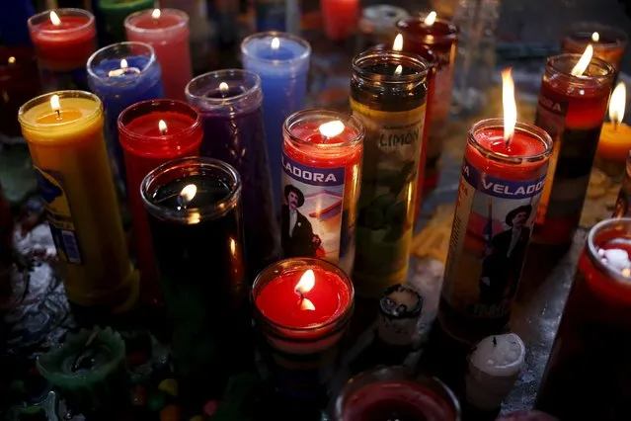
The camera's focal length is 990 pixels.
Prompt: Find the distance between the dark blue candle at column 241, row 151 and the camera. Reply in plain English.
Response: Along the camera's viewing axis, the dark blue candle at column 241, row 151 is 77.7 centimeters out.

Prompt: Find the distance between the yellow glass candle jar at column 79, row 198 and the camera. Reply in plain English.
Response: Along the camera's viewing axis, the yellow glass candle jar at column 79, row 198 is 75.4 centimeters out.

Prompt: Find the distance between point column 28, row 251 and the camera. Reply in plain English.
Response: Along the camera's viewing axis, point column 28, row 251 is 84.7 centimeters out.

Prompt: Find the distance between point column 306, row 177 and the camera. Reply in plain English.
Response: Along the camera's viewing axis, point column 306, row 177 is 71.0 centimeters out.

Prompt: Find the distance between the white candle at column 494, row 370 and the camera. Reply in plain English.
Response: Along the camera's viewing axis, the white candle at column 494, row 370 is 68.5 centimeters out.

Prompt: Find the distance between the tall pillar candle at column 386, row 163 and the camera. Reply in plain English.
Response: Along the camera's viewing axis, the tall pillar candle at column 386, row 163 is 74.7 centimeters out.

